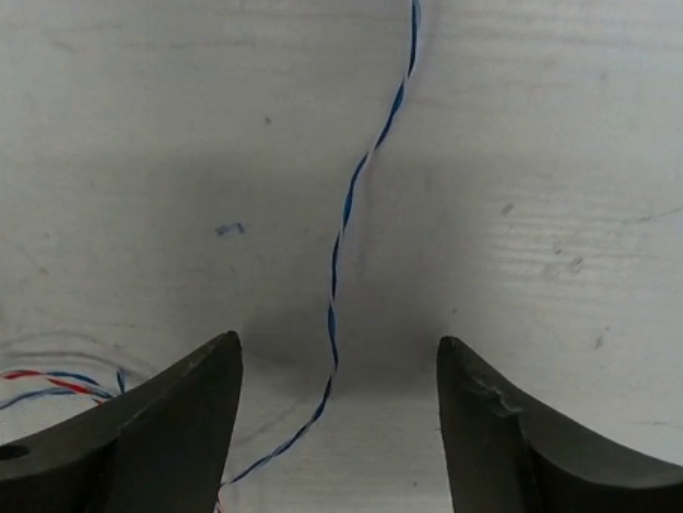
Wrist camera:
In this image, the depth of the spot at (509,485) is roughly 7.8 centimetres.
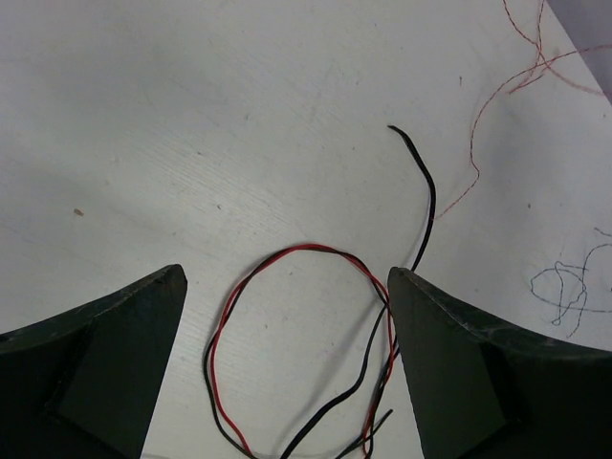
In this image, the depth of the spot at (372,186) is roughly 39.0 centimetres.
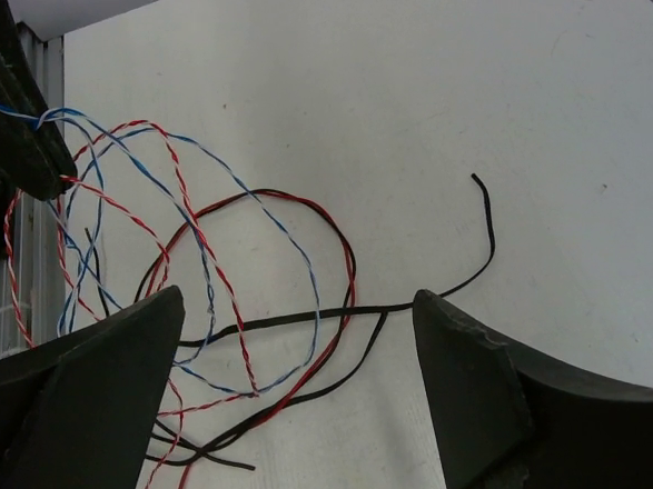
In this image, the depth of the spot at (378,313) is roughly 38.3 centimetres.
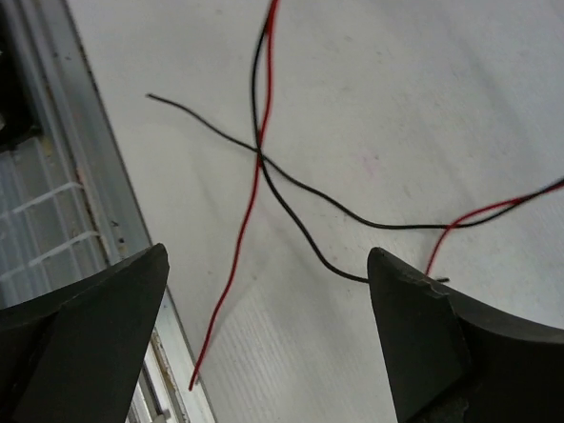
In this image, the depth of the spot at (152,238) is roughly 31.6 centimetres.
